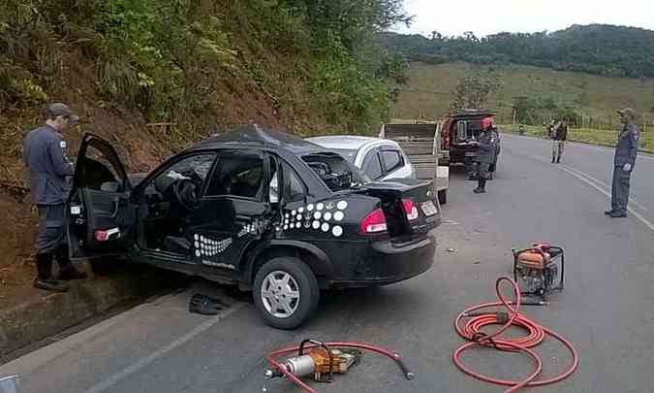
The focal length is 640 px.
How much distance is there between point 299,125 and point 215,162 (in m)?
11.6

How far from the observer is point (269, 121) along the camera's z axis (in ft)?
54.0

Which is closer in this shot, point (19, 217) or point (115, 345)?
point (115, 345)

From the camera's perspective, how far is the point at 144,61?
1123 centimetres

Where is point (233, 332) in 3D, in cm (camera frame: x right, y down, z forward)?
(-83, 120, 570)

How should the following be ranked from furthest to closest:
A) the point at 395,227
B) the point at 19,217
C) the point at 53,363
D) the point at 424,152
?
1. the point at 424,152
2. the point at 19,217
3. the point at 395,227
4. the point at 53,363

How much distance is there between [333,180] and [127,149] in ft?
16.6

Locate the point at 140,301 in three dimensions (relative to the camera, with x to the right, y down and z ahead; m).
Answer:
(-1.94, 1.09, 6.70)

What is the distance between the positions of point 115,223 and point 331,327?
7.70ft

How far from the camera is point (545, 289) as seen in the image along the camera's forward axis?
6750 millimetres

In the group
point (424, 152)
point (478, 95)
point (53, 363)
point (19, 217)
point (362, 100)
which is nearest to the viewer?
point (53, 363)

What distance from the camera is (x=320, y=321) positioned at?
236 inches

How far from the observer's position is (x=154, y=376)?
4727 mm

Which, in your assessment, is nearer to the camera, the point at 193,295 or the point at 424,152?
the point at 193,295

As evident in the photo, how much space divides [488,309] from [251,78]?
1217 cm

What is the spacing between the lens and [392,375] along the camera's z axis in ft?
15.7

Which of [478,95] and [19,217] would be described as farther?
[478,95]

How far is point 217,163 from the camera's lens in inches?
253

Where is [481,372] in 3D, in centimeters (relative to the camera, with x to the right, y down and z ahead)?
(116, 133, 488)

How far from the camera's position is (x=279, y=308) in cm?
583

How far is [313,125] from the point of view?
1869 centimetres

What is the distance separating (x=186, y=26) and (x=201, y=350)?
1029 centimetres

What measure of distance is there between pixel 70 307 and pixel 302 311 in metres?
2.15
